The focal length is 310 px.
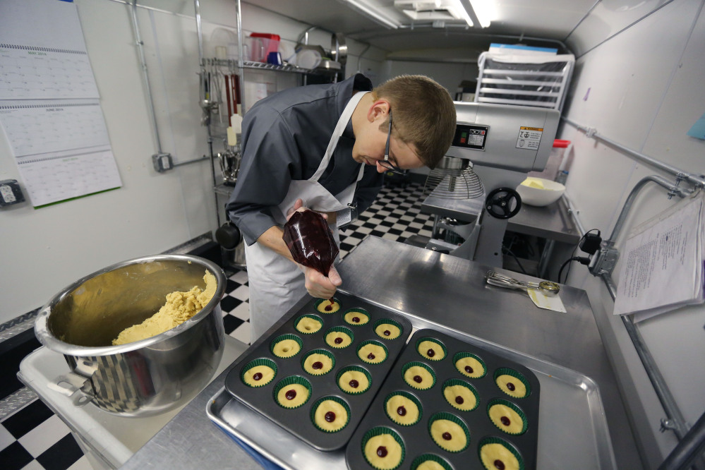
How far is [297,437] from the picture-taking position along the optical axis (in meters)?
0.69

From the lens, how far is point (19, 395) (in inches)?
73.3

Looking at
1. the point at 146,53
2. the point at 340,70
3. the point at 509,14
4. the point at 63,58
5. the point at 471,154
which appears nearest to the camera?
the point at 471,154

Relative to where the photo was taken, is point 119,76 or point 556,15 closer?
point 119,76

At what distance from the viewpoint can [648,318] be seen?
94 cm

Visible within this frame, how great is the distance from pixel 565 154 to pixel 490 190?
204 cm

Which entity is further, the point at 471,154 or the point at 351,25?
the point at 351,25

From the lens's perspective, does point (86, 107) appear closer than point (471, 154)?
No

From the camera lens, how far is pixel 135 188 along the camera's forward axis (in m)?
2.47

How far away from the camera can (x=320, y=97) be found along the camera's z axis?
48.5 inches

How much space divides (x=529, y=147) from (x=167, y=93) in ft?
8.73

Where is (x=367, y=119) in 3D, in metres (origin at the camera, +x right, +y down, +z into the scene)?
(0.06, -0.43, 1.17)

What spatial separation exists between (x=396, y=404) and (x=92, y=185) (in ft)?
8.13

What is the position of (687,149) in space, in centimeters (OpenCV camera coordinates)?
(111, -28, 104)

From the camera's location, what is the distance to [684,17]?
1.26 m

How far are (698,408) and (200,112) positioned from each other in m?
3.38

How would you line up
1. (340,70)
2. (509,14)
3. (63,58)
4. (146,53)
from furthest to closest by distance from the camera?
1. (340,70)
2. (509,14)
3. (146,53)
4. (63,58)

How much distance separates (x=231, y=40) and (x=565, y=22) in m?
3.01

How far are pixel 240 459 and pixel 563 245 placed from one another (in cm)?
241

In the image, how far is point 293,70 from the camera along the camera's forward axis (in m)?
3.21

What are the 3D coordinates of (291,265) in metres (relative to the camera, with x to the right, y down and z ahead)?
(-0.29, 0.15, 1.50)

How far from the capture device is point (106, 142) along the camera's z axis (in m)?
2.20

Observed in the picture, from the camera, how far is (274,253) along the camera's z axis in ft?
4.75
